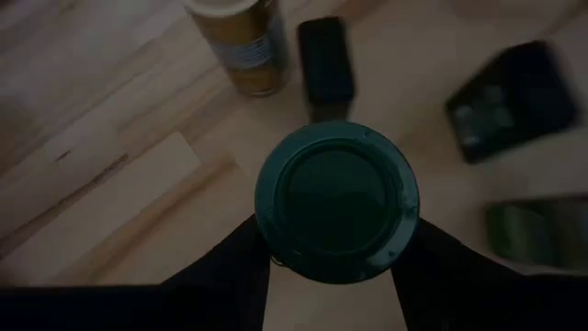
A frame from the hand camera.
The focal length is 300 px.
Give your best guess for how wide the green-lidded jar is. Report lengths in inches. roughly 1.7 inches
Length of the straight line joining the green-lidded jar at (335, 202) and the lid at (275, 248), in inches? roughly 0.8 inches
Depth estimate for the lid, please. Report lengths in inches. roughly 3.1 inches
